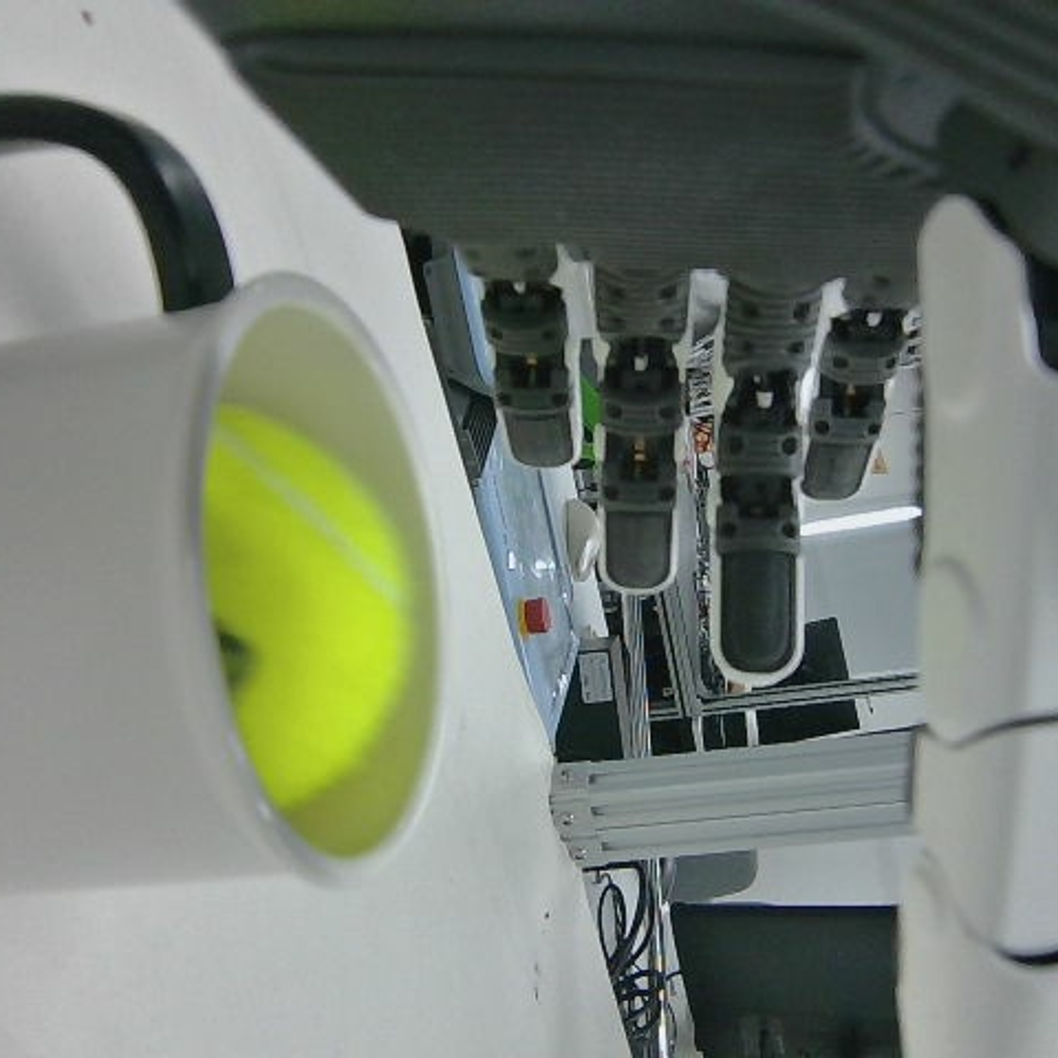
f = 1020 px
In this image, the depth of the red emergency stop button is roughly 31.4 inches.
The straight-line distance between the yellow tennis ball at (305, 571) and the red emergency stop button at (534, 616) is 23.7 inches.
